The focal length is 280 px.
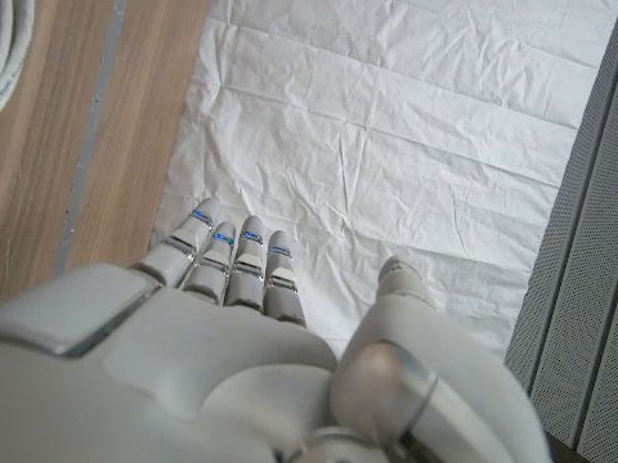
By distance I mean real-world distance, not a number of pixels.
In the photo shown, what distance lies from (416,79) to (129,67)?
52.5 cm

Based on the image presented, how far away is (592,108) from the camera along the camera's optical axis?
1.364m

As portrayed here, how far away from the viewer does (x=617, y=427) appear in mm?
1050

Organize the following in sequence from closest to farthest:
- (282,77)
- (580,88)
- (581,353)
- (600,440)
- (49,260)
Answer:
(49,260)
(282,77)
(580,88)
(600,440)
(581,353)

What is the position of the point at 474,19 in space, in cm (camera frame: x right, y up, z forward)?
(33.5, 39.9, 61.9)

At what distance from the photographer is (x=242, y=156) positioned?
21.36 inches

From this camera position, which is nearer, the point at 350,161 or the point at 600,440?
the point at 350,161

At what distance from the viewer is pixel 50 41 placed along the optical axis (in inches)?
7.90

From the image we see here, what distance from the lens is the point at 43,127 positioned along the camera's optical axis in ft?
0.694

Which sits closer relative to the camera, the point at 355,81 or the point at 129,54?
the point at 129,54

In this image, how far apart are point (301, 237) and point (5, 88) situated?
465mm

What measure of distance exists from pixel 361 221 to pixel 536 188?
16.37 inches

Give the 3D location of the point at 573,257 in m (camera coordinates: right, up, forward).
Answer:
(1.130, -0.107, 1.309)

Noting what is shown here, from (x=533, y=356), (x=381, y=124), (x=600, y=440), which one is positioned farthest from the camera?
(x=533, y=356)

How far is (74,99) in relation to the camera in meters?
0.238

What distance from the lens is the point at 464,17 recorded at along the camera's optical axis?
0.614 m

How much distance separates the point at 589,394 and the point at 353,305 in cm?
117.3

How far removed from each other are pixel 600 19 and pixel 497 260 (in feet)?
1.722

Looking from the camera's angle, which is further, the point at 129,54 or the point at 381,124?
the point at 381,124

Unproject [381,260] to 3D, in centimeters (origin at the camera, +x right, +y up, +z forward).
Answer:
(15.2, -5.8, 61.7)

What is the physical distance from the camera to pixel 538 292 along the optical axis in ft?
4.602

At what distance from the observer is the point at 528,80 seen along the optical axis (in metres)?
0.656

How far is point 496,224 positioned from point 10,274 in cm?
80.1
